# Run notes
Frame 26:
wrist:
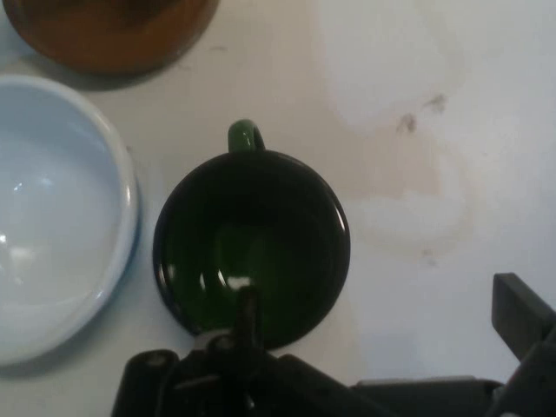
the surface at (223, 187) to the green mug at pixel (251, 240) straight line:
3.5 cm
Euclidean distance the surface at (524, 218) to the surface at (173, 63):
21.8 cm
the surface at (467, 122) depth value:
29.5 cm
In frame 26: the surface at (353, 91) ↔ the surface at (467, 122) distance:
6.6 cm
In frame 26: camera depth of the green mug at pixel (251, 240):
26.1 cm
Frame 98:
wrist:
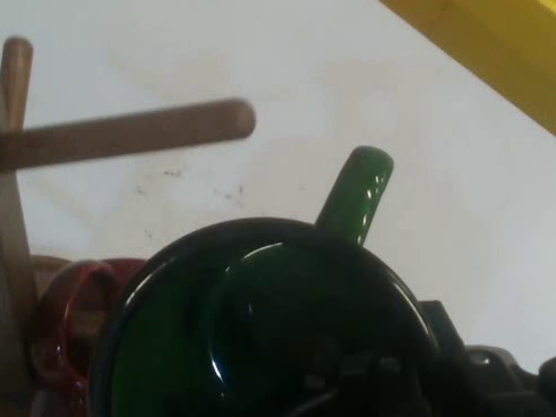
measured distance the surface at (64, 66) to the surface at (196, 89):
9.0 cm
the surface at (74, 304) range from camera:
26.4 cm
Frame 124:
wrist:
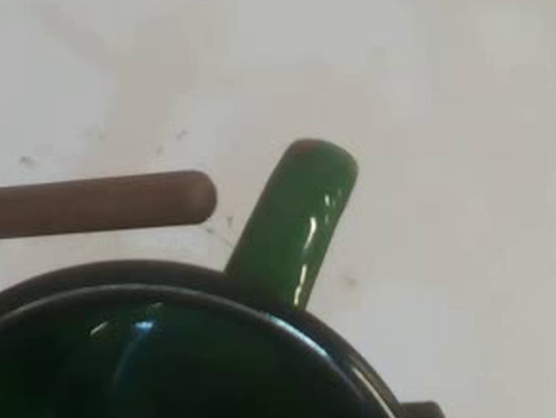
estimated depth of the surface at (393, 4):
57.7 cm
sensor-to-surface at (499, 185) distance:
54.7 cm
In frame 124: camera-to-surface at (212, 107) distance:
53.1 cm
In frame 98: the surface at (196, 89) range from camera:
49.3 cm
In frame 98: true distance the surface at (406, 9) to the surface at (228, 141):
77.2 cm
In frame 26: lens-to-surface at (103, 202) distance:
30.2 cm
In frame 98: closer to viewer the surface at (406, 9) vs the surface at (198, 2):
The surface at (198, 2)
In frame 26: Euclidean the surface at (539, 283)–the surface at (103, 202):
24.1 cm
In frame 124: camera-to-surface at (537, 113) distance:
56.9 cm
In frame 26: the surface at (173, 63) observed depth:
31.8 cm
